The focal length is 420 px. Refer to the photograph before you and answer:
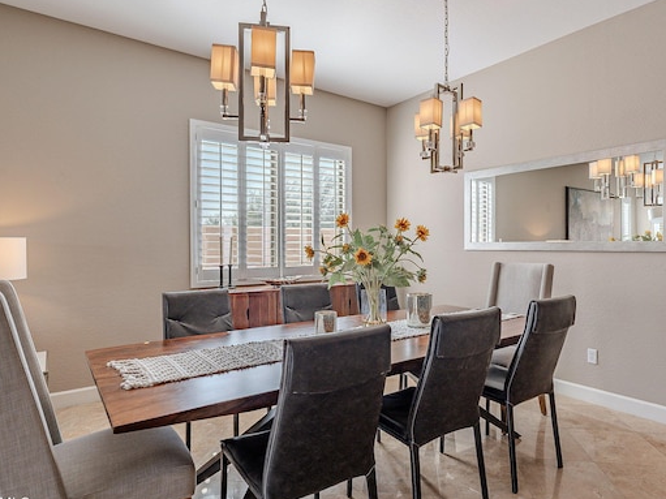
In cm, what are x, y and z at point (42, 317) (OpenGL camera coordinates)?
(-213, -50, -323)

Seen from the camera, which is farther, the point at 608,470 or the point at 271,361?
the point at 608,470

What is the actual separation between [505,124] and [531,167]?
1.68 feet

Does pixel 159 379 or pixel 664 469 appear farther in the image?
pixel 664 469

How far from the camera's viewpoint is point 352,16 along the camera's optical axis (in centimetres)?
314

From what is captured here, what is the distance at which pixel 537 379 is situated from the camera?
7.13ft

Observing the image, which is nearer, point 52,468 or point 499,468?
point 52,468

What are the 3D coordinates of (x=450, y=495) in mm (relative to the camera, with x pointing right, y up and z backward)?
(583, -1220, -2071)

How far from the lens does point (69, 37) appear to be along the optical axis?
3336mm

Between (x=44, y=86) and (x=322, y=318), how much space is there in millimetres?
2822

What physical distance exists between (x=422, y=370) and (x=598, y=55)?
9.82ft

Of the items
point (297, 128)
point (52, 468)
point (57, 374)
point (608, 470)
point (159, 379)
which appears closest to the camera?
point (52, 468)

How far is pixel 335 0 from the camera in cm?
294

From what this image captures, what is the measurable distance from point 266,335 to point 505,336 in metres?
1.28

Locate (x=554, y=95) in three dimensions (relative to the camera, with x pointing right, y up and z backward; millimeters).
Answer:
(1865, 1291, -3486)

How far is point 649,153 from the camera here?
2.90 m

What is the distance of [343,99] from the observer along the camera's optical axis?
4.85m

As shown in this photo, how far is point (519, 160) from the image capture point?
376 centimetres

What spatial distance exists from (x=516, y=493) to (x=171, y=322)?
203 centimetres

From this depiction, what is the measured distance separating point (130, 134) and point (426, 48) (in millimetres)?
2581

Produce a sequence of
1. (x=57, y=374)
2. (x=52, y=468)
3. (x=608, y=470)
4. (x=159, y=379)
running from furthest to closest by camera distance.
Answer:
(x=57, y=374), (x=608, y=470), (x=159, y=379), (x=52, y=468)

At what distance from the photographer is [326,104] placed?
15.4 ft

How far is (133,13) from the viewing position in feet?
10.4
